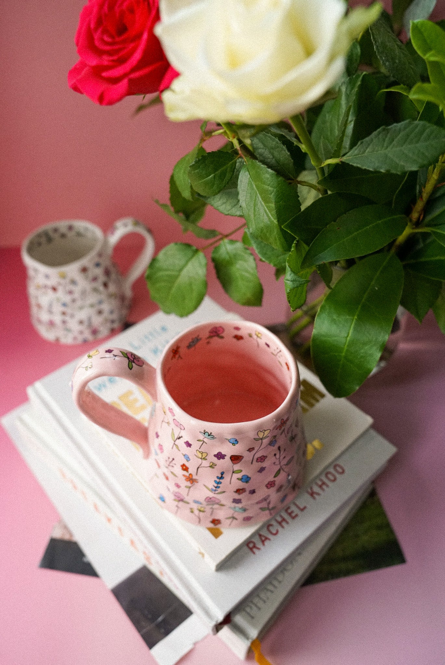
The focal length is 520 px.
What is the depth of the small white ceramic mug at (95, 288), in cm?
62.4
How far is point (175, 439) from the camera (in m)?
0.386
